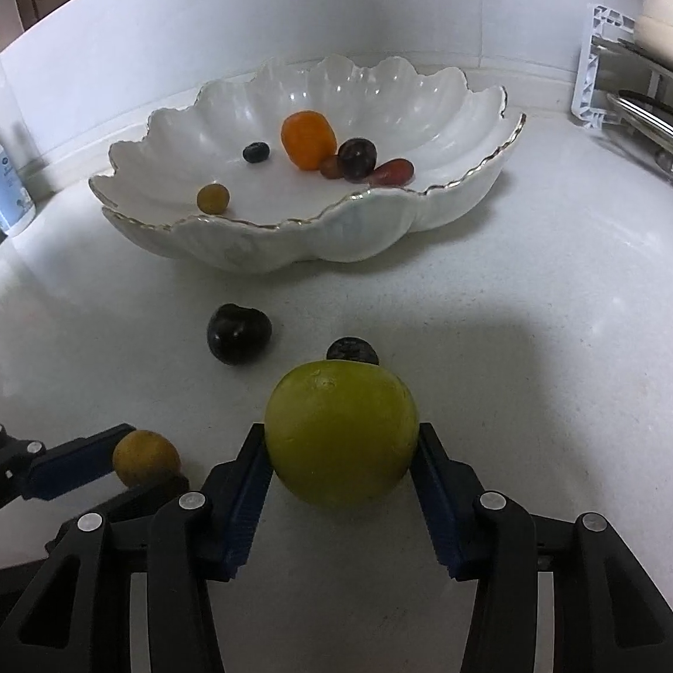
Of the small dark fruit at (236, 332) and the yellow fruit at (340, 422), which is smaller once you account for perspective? The small dark fruit.
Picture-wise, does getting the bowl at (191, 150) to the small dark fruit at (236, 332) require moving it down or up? Down.
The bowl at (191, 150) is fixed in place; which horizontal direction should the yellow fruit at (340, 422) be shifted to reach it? Left.
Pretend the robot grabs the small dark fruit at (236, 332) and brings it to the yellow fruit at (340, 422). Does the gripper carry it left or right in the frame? Right.
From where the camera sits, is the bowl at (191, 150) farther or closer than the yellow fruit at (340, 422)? Farther.
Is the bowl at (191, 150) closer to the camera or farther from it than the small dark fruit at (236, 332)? Farther.
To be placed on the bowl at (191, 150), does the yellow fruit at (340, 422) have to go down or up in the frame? Up.
